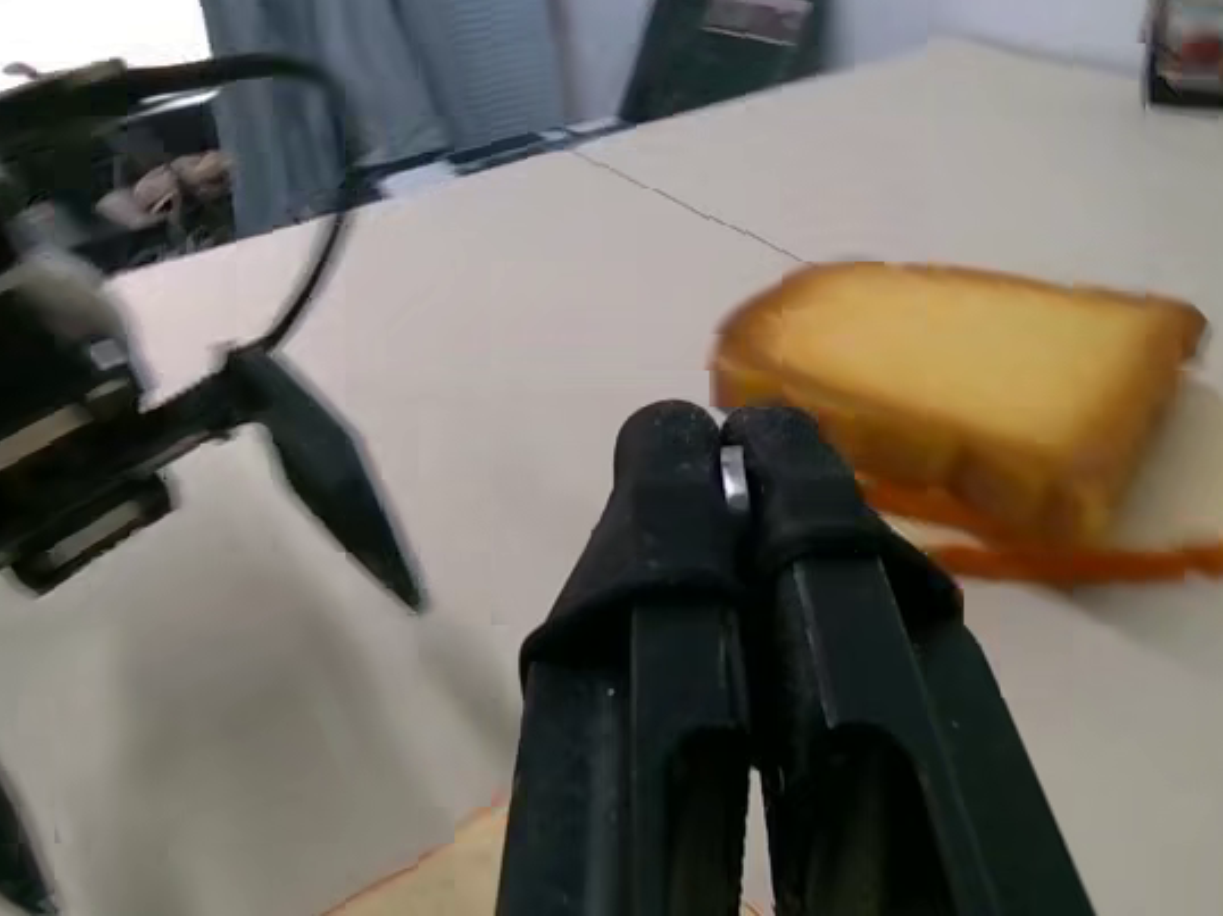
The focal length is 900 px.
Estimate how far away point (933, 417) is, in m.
0.249
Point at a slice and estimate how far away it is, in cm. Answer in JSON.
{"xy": [1012, 394], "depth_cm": 25.3}
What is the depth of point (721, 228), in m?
0.499
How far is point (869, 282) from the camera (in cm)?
32.9
